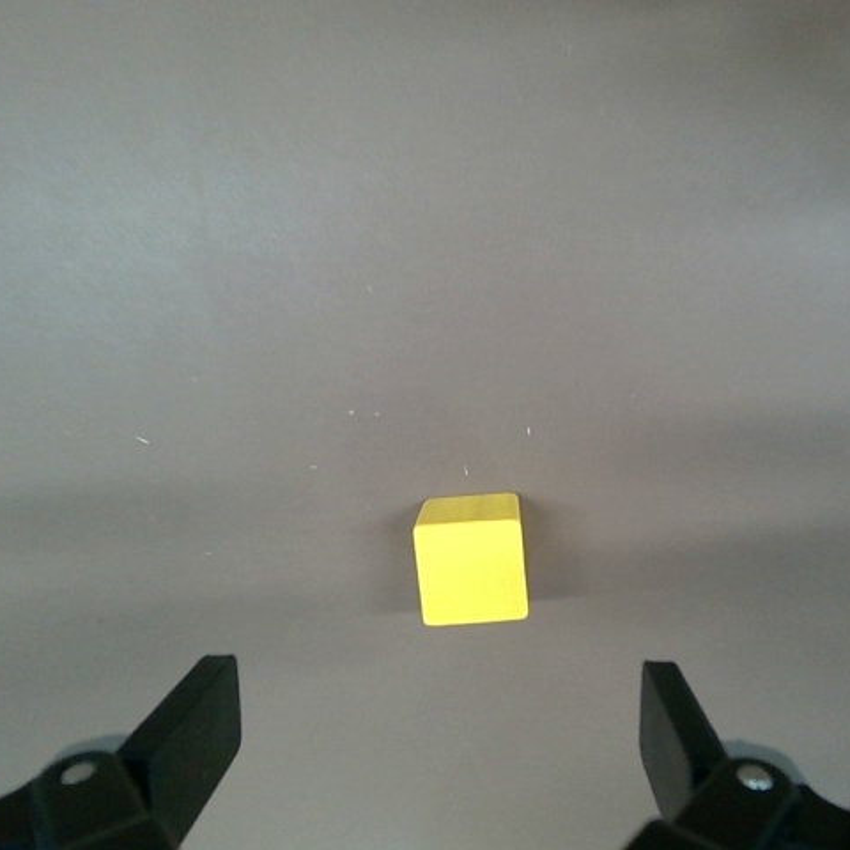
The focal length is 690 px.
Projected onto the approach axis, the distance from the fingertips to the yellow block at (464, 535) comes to 6 inches.
